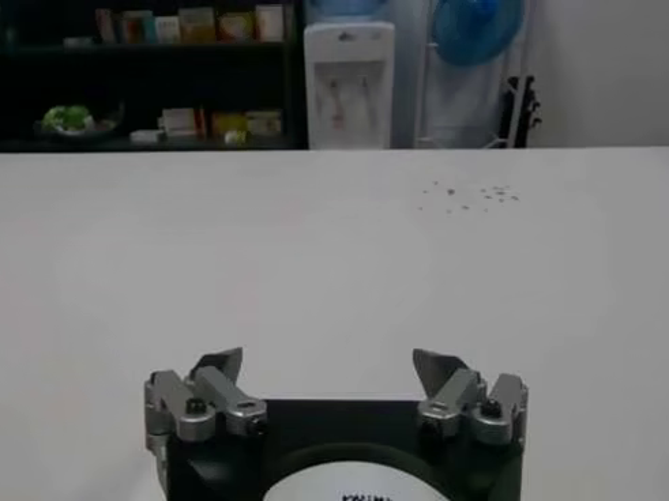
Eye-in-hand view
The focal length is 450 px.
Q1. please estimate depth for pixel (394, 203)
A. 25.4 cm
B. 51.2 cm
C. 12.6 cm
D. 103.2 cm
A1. B

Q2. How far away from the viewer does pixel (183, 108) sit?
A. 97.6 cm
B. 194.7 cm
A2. B

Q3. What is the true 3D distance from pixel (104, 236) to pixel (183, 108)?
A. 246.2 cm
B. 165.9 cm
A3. B

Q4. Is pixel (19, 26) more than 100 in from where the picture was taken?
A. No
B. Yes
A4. A

